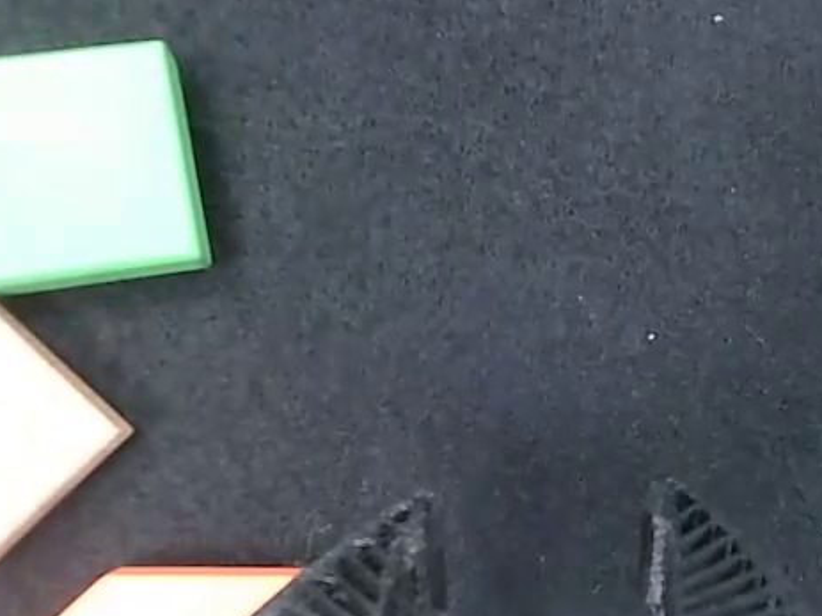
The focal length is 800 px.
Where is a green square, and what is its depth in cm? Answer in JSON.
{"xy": [75, 183], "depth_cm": 12.9}
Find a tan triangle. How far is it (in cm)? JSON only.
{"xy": [31, 428], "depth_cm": 12.9}
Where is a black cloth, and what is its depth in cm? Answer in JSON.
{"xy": [556, 254], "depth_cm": 15.0}
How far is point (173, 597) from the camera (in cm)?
13.3
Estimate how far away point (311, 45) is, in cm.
14.3
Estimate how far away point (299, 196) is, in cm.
14.3
